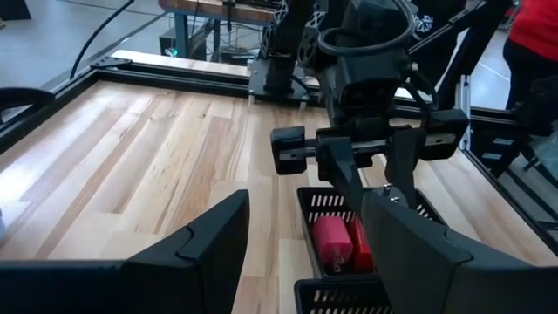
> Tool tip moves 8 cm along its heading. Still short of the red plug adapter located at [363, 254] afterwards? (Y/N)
Y
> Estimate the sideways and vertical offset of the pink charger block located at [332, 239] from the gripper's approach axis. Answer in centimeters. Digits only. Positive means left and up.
(-4.3, -12.3)
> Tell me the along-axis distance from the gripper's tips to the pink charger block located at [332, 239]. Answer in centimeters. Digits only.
15.1
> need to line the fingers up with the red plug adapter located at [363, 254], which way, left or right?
right
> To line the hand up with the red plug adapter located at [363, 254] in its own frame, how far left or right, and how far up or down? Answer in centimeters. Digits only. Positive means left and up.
(-7.6, -14.0)
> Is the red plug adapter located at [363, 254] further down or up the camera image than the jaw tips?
down
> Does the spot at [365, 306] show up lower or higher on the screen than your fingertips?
lower
